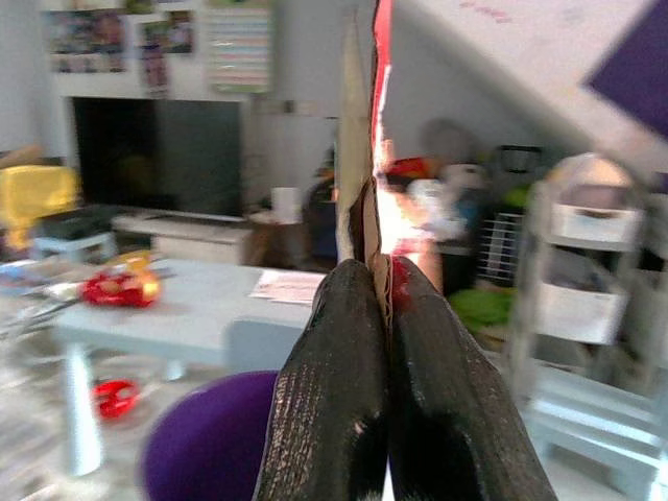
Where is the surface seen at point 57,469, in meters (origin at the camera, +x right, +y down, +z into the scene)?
(-0.733, 0.605, 1.148)

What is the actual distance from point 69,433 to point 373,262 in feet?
4.248

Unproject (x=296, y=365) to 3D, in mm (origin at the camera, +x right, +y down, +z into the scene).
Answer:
(-5, 18, 62)

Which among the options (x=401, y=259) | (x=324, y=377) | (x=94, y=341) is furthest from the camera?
(x=94, y=341)

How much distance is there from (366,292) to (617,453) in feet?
3.747

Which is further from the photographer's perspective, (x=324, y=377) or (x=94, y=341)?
(x=94, y=341)

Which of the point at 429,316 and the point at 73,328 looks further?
the point at 73,328

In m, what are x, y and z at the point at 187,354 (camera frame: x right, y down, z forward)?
(-0.310, 0.237, 0.925)

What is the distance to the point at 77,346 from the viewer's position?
1.010 metres

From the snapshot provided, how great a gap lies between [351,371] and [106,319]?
110.2 centimetres

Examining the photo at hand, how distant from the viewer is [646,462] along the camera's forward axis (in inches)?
35.50

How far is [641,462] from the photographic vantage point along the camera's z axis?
2.964 feet

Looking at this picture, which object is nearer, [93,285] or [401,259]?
[401,259]

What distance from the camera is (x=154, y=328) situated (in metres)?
0.984

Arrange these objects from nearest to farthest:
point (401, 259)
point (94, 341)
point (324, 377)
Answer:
point (324, 377) < point (401, 259) < point (94, 341)

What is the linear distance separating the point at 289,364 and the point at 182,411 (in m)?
0.546

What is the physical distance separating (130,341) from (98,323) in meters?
0.112

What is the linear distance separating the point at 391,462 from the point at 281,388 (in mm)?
22

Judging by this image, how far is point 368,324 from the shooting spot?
0.069m

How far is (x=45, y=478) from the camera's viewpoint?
1121mm

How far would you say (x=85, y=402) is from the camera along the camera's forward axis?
1.072 metres

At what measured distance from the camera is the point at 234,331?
717mm

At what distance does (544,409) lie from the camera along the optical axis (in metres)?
1.022
